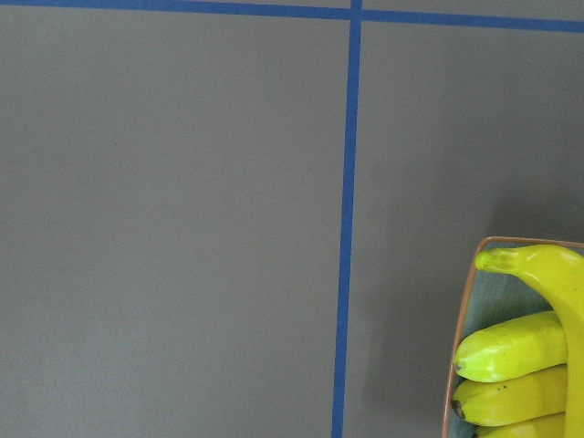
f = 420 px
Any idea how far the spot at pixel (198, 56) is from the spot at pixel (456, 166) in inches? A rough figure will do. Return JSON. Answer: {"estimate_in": 10}
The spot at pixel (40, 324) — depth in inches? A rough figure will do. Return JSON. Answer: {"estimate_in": 15}
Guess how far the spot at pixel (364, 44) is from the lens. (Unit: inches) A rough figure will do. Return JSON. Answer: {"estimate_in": 15}
